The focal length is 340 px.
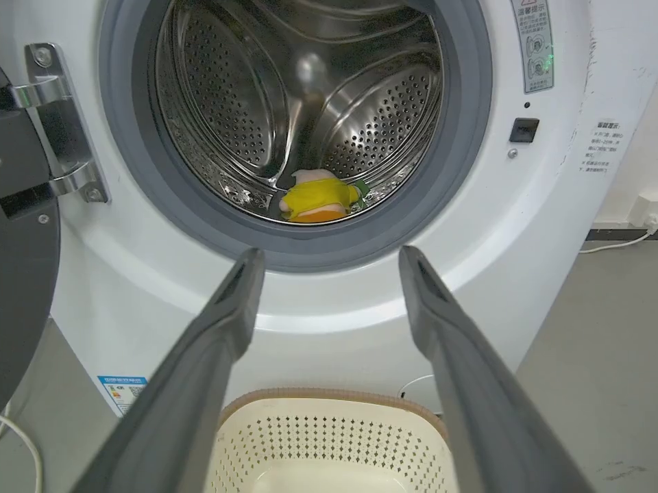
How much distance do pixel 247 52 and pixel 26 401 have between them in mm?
748

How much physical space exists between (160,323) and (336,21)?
54.4 centimetres

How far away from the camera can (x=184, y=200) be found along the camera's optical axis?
1.146 feet

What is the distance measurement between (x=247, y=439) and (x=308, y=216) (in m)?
0.33

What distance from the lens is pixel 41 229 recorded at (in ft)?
0.93

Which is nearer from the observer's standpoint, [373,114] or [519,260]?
[519,260]

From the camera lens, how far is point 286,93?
2.054 feet

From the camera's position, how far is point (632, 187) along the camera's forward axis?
89.5 centimetres

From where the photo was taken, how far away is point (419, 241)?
0.37 metres

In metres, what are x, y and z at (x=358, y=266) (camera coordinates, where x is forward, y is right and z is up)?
(0.388, 0.034, -0.024)

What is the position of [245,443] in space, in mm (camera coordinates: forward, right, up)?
(463, -116, -272)

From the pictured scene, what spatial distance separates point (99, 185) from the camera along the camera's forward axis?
32.6 centimetres

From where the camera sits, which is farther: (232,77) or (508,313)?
(232,77)

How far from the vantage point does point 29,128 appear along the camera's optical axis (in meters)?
0.26

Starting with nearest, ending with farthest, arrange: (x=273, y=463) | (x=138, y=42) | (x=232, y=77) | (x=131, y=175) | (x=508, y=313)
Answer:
(x=138, y=42), (x=131, y=175), (x=508, y=313), (x=273, y=463), (x=232, y=77)

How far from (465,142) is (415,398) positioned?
15.40 inches

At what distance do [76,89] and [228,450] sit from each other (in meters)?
0.44

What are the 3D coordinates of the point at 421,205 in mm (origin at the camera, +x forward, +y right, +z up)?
(340, 95, 42)

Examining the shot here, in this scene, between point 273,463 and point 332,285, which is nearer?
point 332,285

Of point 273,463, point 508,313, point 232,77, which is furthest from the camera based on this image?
point 232,77

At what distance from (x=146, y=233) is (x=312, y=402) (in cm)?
29.6

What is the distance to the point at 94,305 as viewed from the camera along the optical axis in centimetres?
39.6

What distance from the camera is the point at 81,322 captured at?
0.41 metres
